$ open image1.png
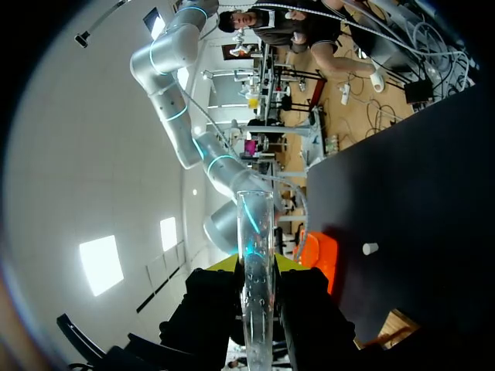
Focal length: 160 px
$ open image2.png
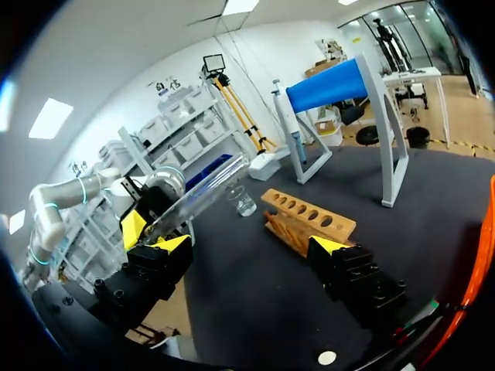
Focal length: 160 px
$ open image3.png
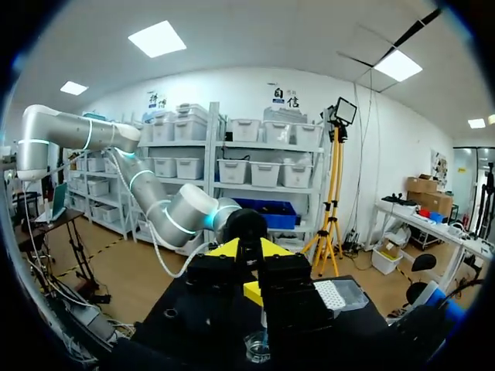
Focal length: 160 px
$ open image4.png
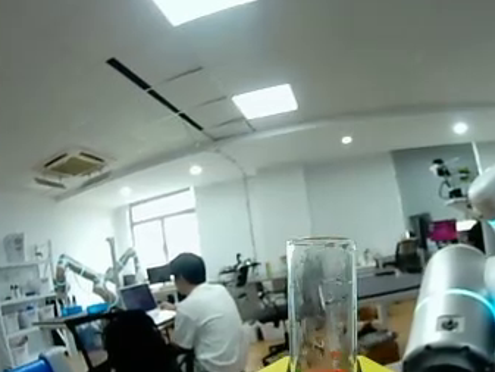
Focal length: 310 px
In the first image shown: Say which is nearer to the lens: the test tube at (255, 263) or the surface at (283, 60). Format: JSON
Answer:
{"value": "test tube at (255, 263)"}
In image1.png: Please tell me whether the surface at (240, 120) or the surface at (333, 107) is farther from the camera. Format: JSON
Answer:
{"value": "surface at (240, 120)"}
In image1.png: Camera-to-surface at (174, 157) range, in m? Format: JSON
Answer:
{"value_m": 3.31}
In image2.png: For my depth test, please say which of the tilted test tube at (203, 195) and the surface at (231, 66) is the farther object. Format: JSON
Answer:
{"value": "surface at (231, 66)"}
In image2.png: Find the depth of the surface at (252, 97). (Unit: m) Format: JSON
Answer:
{"value_m": 2.45}
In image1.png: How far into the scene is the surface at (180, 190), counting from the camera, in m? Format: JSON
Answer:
{"value_m": 3.63}
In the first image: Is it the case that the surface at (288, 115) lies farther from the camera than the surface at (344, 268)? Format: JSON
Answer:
{"value": true}
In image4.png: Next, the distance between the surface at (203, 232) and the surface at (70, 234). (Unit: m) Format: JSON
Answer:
{"value_m": 2.40}
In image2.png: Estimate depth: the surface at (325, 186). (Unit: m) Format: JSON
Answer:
{"value_m": 0.41}
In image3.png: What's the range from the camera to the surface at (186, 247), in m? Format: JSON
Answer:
{"value_m": 1.57}
